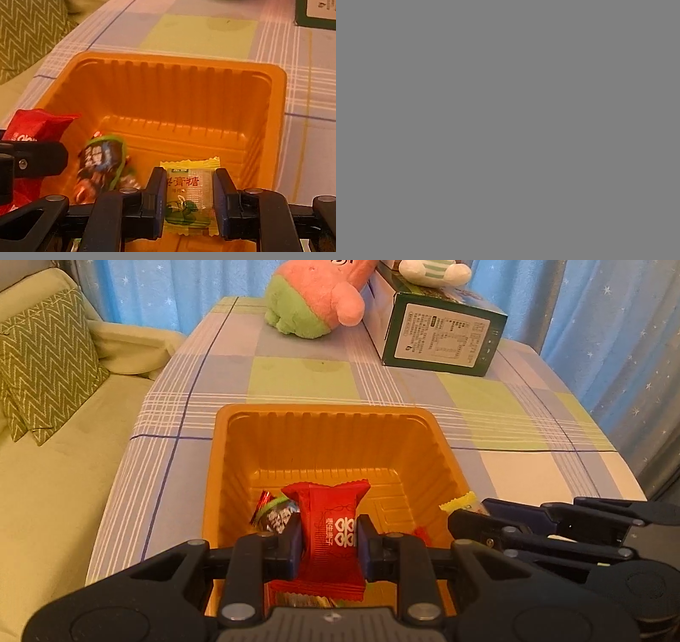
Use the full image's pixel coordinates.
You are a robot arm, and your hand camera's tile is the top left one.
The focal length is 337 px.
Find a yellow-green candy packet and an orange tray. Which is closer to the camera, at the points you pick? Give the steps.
Yellow-green candy packet: at (188, 196), depth: about 13.6 cm
Orange tray: at (226, 77), depth: about 30.0 cm
Depths: 13.6 < 30.0
Answer: yellow-green candy packet
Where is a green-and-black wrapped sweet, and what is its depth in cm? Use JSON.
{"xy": [100, 158], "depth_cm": 28.5}
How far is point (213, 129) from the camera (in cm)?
32.8
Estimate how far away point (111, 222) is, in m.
0.08
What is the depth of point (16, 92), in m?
0.98
